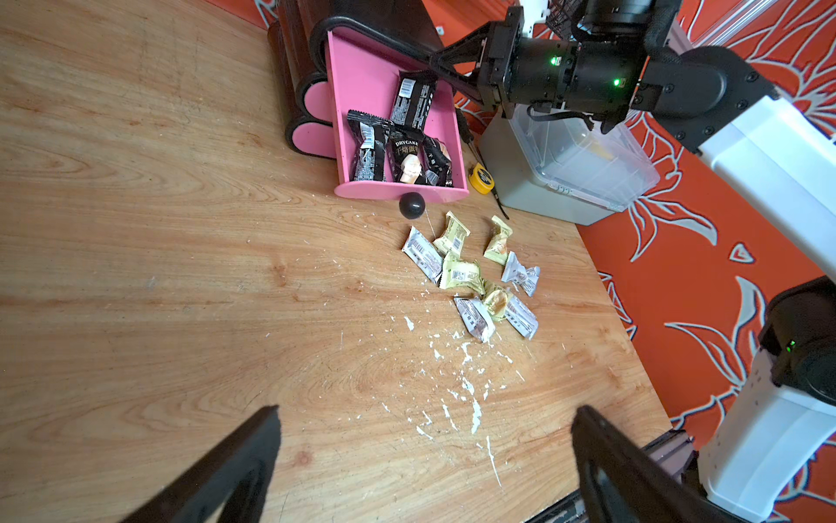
- Are my fingertips within 6.2 inches of the white packet at 474,314? Answer yes or no.
- No
- How far sideways must you move the gripper to be aligned with the black packet at 370,127? Spell it out.
- Two inches to the left
- What depth does the camera see the black packet at 370,127 at? Spell it out.
- Thirteen inches
